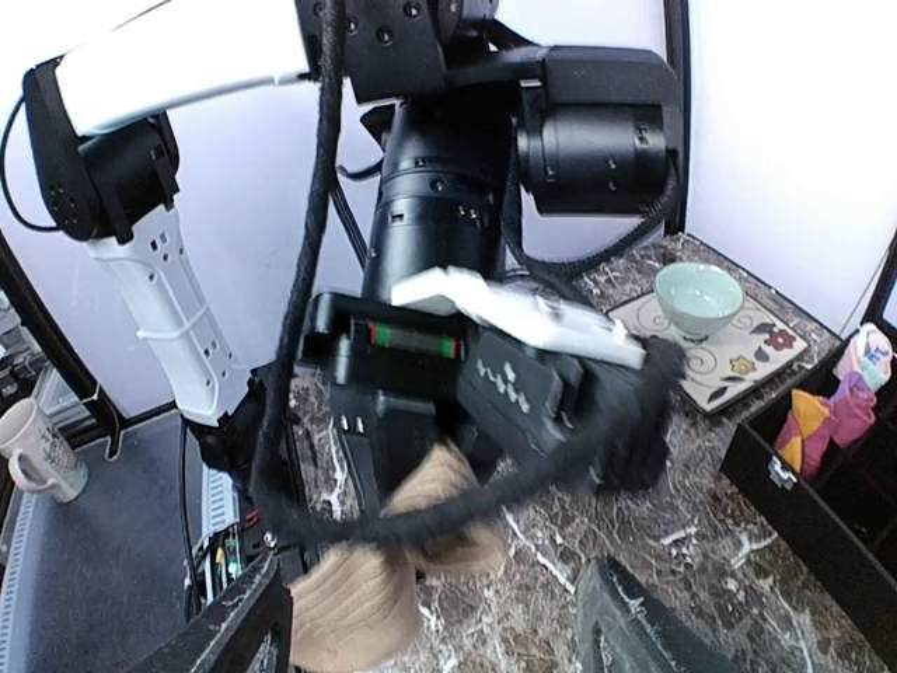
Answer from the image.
the black box at (836, 522) L/R ... right
axial distance tip to the black box at (836, 522) (cm) ... 12.1
